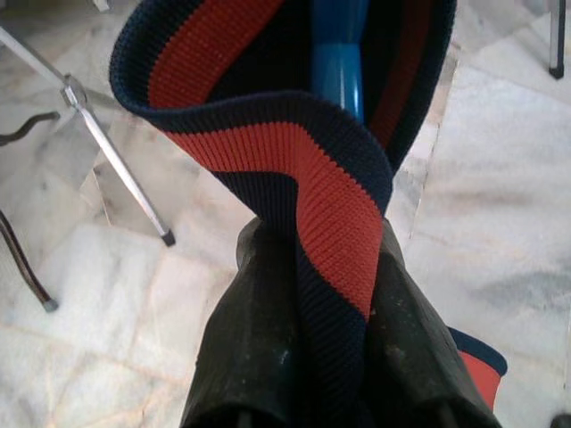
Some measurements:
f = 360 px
Say which is more distant from the camera: the spot at <410, 78> or the spot at <459, 266>. Tell me briefly.
The spot at <459, 266> sits farther back.
Has the spot at <474, 251> got more than 0.5 m of space between it and the camera?
yep
At what distance from the camera does the spot at <70, 342> appear? Tell me briefly.
0.777 m, roughly.
